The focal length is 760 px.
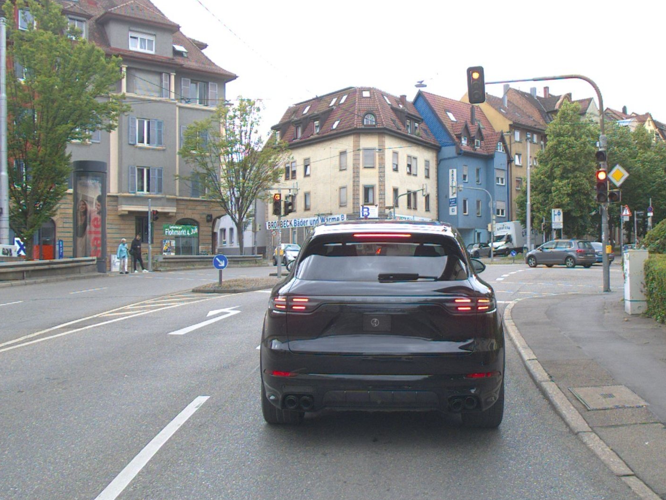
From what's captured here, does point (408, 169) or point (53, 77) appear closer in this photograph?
point (53, 77)

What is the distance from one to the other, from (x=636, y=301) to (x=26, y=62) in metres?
25.3

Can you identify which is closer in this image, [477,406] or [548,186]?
[477,406]

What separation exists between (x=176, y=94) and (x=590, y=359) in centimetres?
5134

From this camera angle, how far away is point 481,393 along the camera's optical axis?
17.9 ft

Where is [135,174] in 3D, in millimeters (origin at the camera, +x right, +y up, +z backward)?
(-13671, 5030, -53456)

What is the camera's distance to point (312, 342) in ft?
18.3

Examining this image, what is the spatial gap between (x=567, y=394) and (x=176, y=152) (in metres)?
50.8

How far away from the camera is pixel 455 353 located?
5599 millimetres

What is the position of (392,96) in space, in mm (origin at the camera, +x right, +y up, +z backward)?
(5999, 14813, -76518)

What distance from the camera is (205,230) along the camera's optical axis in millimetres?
57535

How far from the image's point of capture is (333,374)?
18.5 ft

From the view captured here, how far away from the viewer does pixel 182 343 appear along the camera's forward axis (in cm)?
1091

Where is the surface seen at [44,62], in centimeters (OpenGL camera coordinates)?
(-1020, 632, -2743)

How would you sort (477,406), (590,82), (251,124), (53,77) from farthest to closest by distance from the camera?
1. (251,124)
2. (53,77)
3. (590,82)
4. (477,406)

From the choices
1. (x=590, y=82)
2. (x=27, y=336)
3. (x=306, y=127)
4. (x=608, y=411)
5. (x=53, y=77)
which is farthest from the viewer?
(x=306, y=127)

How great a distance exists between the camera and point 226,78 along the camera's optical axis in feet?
191

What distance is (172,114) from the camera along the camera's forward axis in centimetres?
5526

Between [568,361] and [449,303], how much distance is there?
12.1 ft

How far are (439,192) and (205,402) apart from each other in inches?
2857

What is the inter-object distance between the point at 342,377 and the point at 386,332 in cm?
47

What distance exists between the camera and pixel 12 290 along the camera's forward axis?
23933 millimetres

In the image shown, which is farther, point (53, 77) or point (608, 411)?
point (53, 77)
